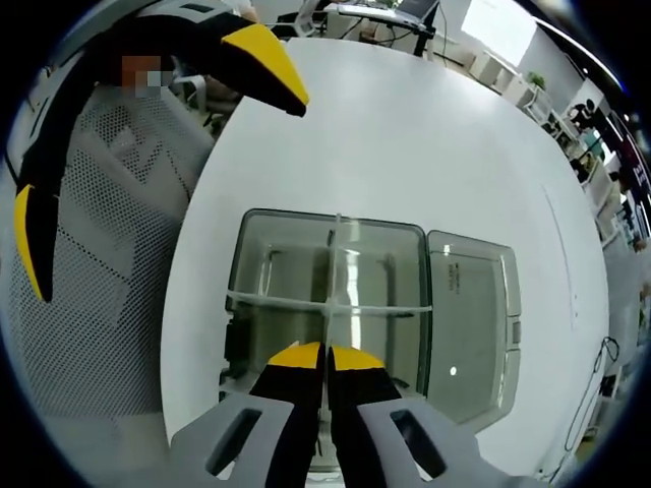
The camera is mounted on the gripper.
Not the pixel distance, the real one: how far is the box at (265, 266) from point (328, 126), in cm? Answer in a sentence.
Point (328, 126) lies at a distance from the box at (265, 266) of about 17.6 cm.
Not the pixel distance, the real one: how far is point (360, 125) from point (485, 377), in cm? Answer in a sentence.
Point (485, 377) lies at a distance from point (360, 125) of about 29.2 cm.
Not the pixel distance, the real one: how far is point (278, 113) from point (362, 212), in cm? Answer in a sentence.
Point (362, 212) lies at a distance from point (278, 113) of about 17.4 cm.
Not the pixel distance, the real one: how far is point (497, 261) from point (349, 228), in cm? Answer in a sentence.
Point (349, 228) lies at a distance from point (497, 261) of about 14.4 cm.
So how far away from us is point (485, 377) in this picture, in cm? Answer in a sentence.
Point (485, 377) sits 11.3 cm from the camera.
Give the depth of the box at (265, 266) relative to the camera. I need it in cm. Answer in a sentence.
The box at (265, 266) sits 16.0 cm from the camera.
